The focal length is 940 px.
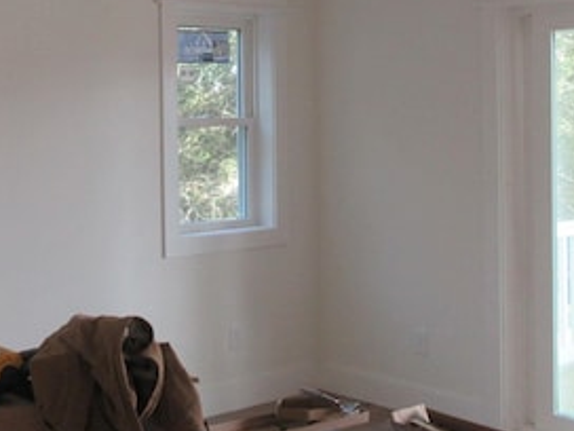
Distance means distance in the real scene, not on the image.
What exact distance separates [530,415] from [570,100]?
1.49 m

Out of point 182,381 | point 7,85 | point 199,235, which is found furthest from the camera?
point 199,235

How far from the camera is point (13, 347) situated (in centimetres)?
421

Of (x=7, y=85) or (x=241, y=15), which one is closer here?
(x=7, y=85)

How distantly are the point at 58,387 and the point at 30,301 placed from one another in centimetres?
172

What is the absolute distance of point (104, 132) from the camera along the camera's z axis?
4.42 metres

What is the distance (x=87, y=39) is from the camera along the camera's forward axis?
14.2ft

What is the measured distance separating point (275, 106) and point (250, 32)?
43 cm

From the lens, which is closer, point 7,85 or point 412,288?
point 7,85

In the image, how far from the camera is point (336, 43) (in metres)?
5.17

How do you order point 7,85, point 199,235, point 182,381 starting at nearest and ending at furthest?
point 182,381 → point 7,85 → point 199,235

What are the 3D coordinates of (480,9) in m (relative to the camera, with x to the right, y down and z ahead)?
(0.91, -0.98, 4.49)

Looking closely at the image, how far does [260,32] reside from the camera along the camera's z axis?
5.11 metres

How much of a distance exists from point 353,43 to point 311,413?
2.20 meters

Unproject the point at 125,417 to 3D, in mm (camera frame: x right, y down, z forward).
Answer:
(-450, 556, 2649)

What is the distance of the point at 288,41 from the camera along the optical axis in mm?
5146

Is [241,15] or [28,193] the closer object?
[28,193]

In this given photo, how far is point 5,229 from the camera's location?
414cm

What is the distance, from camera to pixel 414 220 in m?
4.90

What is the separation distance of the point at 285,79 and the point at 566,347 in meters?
1.97

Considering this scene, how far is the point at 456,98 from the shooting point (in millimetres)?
4633

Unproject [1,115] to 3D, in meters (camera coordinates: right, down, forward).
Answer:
(-1.26, -0.44, 4.08)

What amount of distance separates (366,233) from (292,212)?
0.43 meters
